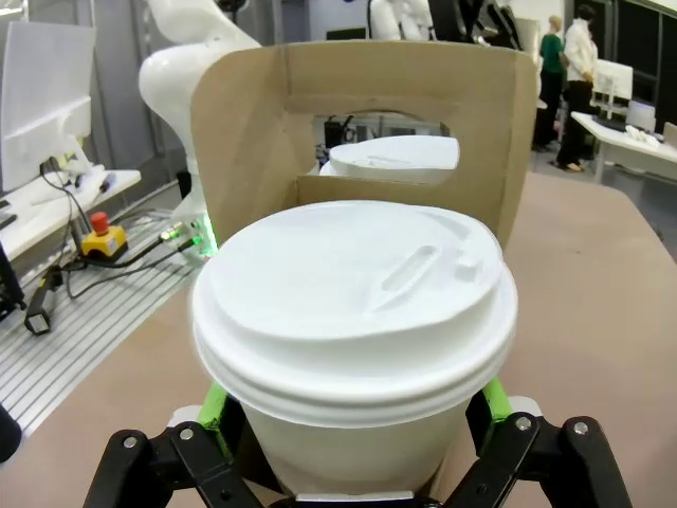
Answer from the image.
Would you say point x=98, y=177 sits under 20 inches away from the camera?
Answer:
No
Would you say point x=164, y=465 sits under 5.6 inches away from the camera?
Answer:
Yes
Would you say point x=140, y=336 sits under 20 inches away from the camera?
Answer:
Yes
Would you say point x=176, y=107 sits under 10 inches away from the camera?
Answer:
No
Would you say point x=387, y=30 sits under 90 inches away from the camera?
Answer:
Yes
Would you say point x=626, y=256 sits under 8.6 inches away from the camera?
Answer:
No
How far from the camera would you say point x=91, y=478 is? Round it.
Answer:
Approx. 8 inches
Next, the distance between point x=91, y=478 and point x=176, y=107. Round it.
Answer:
Approx. 21 inches
